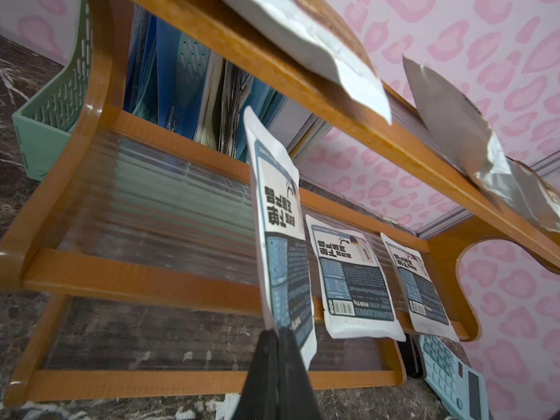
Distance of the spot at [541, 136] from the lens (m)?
It's roughly 0.582 m from the lens.
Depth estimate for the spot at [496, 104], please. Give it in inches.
It's roughly 20.5 in from the lens.
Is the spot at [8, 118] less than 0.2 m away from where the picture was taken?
no
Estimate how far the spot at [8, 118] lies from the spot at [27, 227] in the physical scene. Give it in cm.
The distance is about 30.7 cm.
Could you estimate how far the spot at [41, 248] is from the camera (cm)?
The spot at [41, 248] sits about 12.7 cm away.
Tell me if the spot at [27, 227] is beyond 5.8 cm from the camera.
yes
